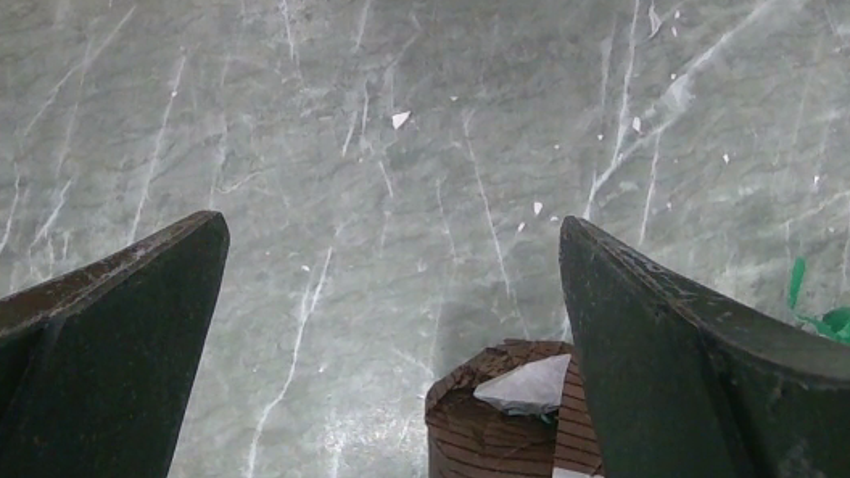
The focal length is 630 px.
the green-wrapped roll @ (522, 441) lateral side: Right.
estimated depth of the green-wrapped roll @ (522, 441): 23.2 centimeters.
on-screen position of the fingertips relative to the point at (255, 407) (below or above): Above.
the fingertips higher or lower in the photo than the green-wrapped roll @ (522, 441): Higher.
